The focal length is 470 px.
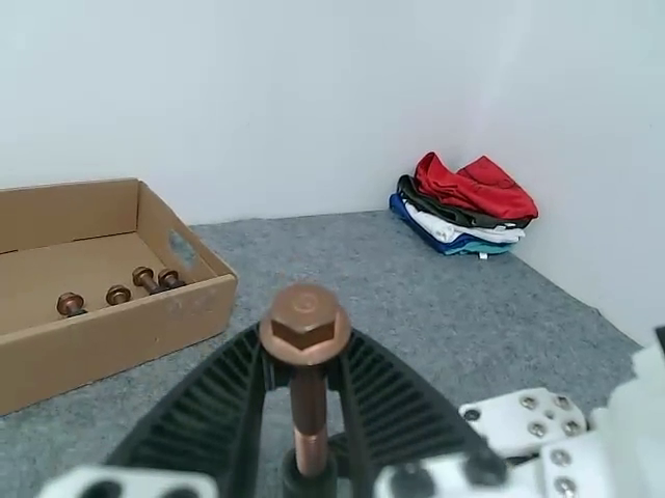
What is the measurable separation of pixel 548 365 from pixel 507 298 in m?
0.12

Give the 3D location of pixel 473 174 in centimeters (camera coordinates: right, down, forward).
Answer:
(23.7, -12.4, 78.2)

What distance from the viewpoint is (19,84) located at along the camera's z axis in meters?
0.41

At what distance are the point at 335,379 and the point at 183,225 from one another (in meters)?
0.38

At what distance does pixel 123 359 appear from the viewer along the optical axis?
365mm

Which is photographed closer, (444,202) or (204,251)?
(204,251)

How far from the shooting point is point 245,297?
0.49 m

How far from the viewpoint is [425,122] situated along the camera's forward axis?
0.73m

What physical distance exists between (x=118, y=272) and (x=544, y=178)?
0.60 meters

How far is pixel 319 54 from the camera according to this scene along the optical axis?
56.0 centimetres

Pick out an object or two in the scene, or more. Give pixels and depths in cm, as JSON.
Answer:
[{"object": "bolt", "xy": [303, 343], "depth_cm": 11.3}]

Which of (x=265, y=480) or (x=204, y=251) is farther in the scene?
(x=204, y=251)

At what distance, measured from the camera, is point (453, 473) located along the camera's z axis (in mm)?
74

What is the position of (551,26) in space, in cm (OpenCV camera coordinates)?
(31.3, -31.7, 66.9)

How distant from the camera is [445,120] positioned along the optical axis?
748mm

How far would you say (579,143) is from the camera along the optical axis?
0.66 meters

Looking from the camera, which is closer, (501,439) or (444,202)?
(501,439)

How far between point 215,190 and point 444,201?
335 mm
